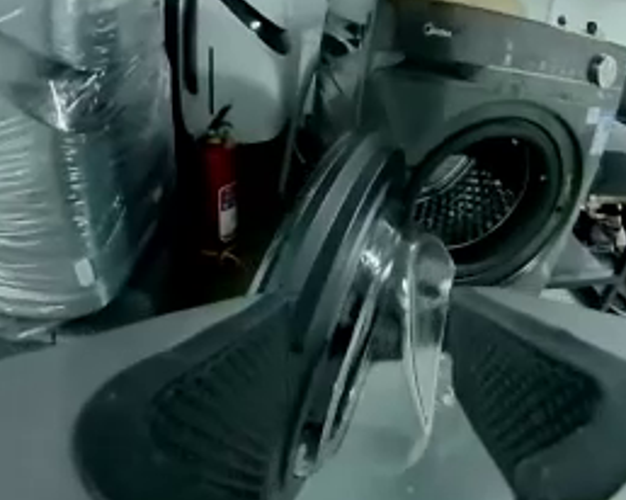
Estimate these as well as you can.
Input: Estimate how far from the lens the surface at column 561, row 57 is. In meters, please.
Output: It's about 0.484 m away.
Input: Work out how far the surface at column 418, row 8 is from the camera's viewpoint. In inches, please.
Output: About 17.0 in.
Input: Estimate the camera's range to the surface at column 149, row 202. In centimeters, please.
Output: Roughly 80.4 cm from the viewpoint.
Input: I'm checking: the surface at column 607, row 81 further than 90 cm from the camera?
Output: no
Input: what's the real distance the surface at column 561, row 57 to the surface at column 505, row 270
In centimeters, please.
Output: Somewhere around 50.6 cm.
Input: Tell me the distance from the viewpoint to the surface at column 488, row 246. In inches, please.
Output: Depth: 32.3 in.
